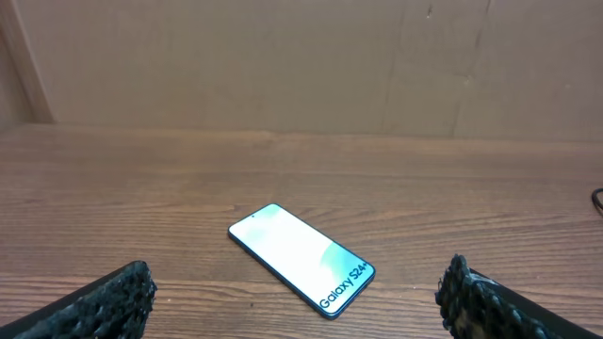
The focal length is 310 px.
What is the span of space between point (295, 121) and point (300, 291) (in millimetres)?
393

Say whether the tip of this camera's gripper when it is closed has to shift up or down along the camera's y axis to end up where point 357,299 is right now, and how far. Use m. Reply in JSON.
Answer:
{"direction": "down", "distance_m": 0.087}

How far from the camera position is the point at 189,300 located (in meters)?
0.277

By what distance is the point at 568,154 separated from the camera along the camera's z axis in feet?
1.860

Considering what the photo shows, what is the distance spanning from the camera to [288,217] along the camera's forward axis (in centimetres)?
36.4

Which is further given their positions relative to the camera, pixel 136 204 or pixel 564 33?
pixel 564 33

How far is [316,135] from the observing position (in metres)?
0.602

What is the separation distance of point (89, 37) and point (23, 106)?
0.214 meters

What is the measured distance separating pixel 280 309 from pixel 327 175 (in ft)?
0.780

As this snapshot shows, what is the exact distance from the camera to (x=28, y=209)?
1.255ft

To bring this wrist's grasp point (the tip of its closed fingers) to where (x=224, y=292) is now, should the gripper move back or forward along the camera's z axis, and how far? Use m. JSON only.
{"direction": "forward", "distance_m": 0.191}

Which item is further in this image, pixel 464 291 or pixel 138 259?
pixel 138 259

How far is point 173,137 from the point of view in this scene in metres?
0.574

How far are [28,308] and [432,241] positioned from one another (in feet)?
1.323

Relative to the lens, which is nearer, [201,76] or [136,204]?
[136,204]

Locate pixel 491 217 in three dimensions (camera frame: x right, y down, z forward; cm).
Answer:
(24.7, 6.2, 39.7)

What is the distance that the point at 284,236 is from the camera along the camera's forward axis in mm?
339

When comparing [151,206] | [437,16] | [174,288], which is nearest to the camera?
[174,288]

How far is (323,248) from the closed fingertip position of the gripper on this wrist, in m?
0.236

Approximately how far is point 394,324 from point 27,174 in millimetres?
540

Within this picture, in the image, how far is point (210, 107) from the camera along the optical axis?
60.0cm

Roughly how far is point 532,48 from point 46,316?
0.723 meters

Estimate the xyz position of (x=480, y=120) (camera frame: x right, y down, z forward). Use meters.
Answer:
(0.360, -0.101, 0.612)

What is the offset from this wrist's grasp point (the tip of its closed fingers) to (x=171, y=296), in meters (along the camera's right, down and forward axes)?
(-0.120, 0.083, 0.185)

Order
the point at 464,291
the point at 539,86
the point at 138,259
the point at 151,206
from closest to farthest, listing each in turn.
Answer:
1. the point at 464,291
2. the point at 138,259
3. the point at 151,206
4. the point at 539,86

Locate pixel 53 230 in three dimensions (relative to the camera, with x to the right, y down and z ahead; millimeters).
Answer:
(-289, 70, 351)

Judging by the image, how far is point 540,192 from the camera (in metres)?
0.454
